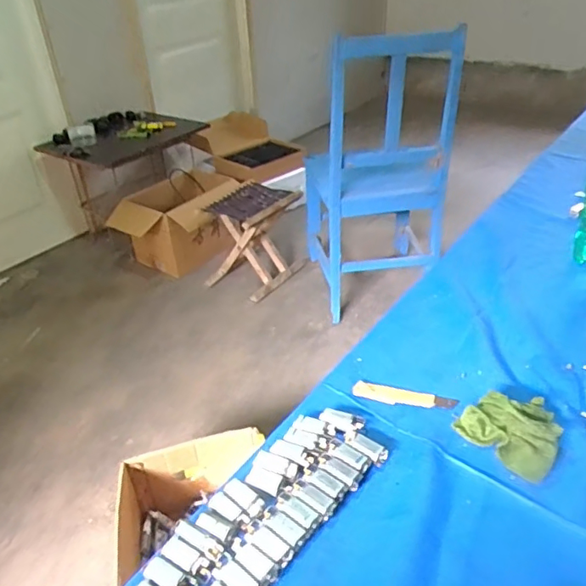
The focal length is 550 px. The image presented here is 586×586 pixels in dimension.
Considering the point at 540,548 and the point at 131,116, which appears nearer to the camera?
the point at 540,548

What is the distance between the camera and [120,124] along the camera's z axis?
2209 mm

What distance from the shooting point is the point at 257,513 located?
0.506 m

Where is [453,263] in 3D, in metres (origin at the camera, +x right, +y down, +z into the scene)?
(0.250, -0.046, 0.851)

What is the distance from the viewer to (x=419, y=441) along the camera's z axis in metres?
0.575

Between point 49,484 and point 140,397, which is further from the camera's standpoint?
point 140,397

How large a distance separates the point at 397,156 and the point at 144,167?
3.587 ft

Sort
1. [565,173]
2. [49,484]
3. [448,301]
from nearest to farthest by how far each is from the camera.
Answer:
1. [448,301]
2. [565,173]
3. [49,484]

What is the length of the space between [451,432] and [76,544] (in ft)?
3.289

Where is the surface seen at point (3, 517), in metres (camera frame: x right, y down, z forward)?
(-0.665, 0.517, 1.259)

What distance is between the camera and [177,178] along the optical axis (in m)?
2.081

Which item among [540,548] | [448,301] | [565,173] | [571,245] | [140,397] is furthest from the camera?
[140,397]

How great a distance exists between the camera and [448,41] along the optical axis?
1392mm

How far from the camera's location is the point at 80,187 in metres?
2.192

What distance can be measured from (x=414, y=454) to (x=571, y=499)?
146 millimetres

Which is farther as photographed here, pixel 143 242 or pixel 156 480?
pixel 143 242

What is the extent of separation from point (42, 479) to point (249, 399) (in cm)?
56.3

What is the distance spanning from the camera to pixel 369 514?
508 mm

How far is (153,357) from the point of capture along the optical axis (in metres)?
1.734

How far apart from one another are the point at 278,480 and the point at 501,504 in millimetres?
210

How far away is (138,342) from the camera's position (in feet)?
5.900

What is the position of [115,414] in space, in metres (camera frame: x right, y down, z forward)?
(-0.496, 0.341, 1.533)

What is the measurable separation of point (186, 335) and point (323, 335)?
45.5cm
